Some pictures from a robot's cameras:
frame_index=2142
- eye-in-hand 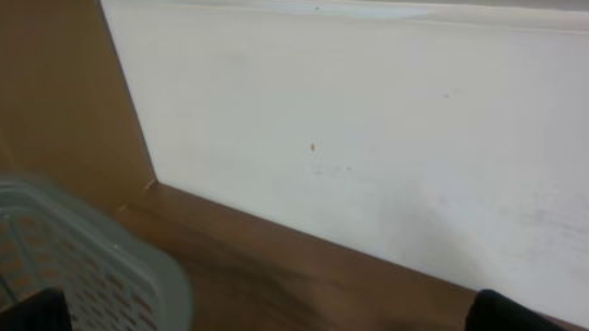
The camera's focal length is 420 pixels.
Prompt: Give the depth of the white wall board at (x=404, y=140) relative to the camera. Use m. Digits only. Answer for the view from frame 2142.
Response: 0.507

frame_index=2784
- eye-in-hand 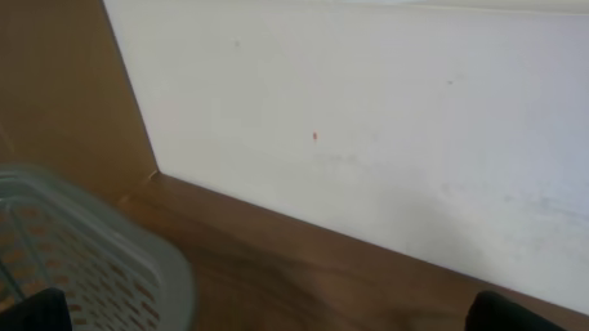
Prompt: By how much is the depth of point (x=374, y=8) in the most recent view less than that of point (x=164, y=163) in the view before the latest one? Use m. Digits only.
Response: 0.332

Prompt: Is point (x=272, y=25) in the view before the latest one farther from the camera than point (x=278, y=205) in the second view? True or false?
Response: False

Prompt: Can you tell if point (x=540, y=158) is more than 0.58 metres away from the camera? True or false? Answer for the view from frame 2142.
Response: False

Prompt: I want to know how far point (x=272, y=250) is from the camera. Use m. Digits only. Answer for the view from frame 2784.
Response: 0.640

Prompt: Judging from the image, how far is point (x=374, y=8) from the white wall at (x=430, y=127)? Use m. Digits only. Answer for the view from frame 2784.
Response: 0.147

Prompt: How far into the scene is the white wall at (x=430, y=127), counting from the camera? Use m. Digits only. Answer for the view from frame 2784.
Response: 0.486

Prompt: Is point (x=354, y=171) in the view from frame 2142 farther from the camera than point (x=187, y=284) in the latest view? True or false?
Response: True

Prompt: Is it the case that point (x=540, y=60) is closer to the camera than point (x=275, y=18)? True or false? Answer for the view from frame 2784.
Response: True

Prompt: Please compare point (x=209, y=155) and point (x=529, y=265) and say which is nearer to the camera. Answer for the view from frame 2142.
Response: point (x=529, y=265)

